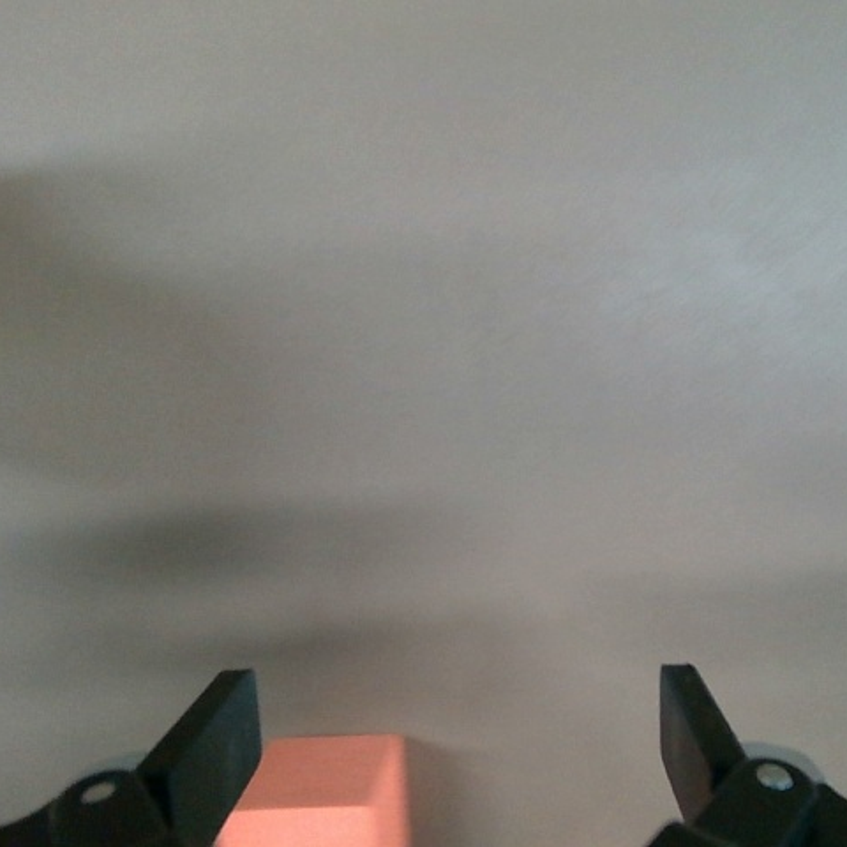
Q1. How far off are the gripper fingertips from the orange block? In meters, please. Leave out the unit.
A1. 0.153

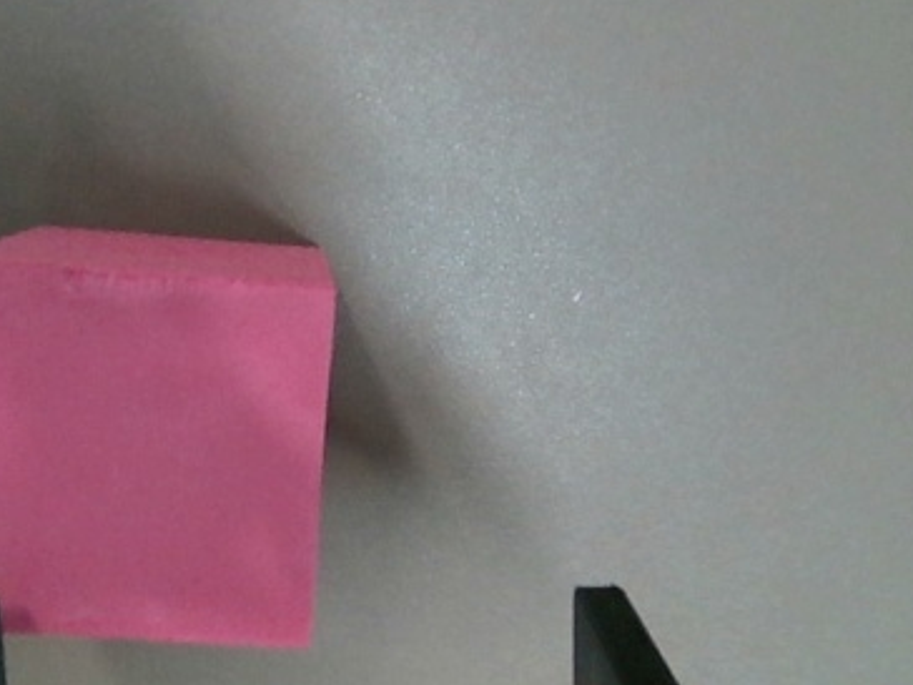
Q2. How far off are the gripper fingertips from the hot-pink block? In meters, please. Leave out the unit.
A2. 0.046

